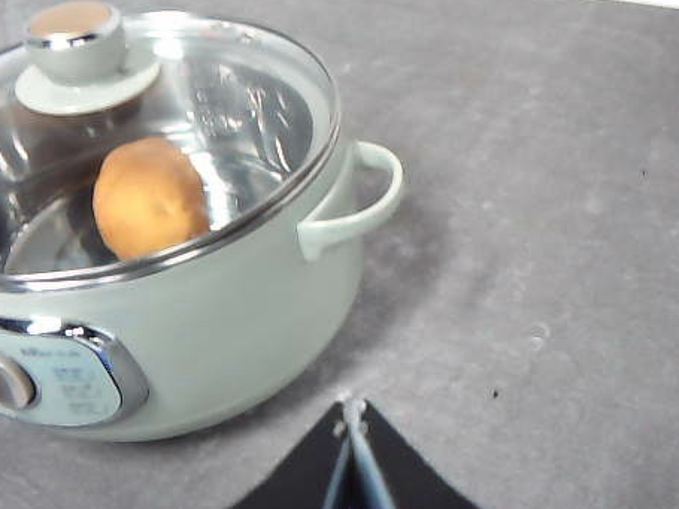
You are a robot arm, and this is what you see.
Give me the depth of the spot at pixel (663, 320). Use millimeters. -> The spot at pixel (663, 320) appears at a camera distance of 404 mm.
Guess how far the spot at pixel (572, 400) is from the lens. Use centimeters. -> The z-distance from the camera to the spot at pixel (572, 400) is 36.8 cm.
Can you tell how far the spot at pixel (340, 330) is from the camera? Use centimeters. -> From where the picture was taken, the spot at pixel (340, 330) is about 42.2 cm away.
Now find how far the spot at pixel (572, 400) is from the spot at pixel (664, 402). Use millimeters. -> The Euclidean distance from the spot at pixel (664, 402) to the spot at pixel (572, 400) measures 49 mm.
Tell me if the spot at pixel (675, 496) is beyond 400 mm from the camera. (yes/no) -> No.
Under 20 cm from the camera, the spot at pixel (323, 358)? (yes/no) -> No.
